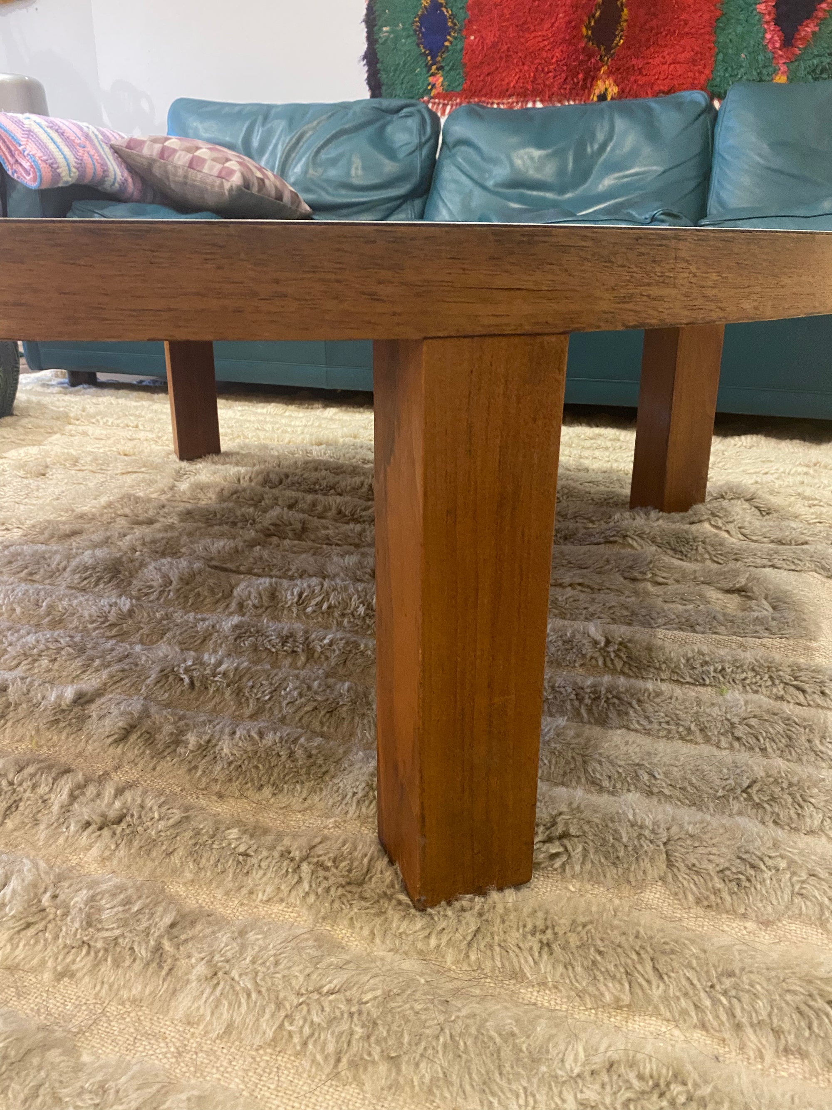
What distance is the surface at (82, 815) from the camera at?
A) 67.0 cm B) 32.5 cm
A
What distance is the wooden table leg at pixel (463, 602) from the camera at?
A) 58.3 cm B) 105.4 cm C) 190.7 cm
A
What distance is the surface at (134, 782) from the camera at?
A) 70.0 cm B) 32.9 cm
A
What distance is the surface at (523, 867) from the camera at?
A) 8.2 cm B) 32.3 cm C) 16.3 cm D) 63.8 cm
D
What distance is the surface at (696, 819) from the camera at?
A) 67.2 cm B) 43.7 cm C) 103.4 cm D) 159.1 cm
A
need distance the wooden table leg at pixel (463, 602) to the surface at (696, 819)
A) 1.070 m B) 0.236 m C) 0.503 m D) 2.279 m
B
